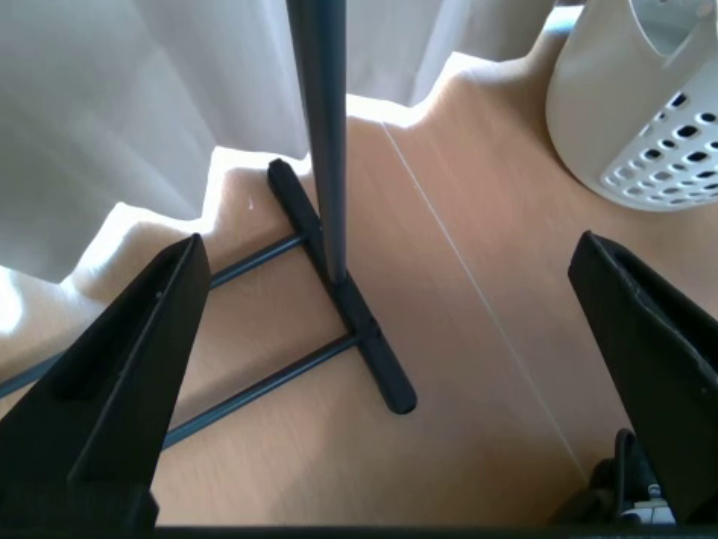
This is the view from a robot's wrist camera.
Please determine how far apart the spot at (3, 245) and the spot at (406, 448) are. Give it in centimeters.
55.8
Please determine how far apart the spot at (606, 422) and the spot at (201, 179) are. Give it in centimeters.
66.6
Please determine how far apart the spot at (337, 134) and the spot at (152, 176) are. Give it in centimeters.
36.4
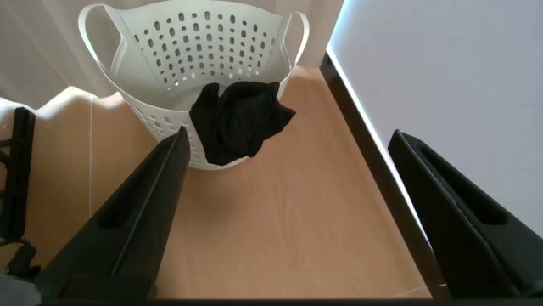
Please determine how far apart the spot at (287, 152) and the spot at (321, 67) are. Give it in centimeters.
39.6
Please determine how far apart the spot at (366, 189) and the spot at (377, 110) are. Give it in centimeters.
24.5
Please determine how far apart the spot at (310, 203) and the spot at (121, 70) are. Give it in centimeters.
60.0
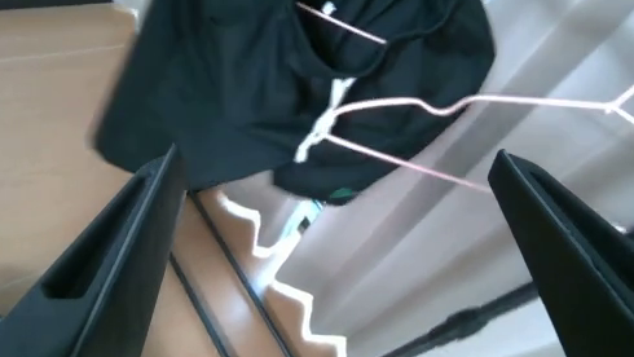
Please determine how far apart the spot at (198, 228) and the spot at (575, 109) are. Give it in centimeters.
113.5
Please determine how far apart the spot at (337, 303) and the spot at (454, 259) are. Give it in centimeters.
44.1
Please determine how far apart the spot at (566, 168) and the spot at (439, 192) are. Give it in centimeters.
22.7
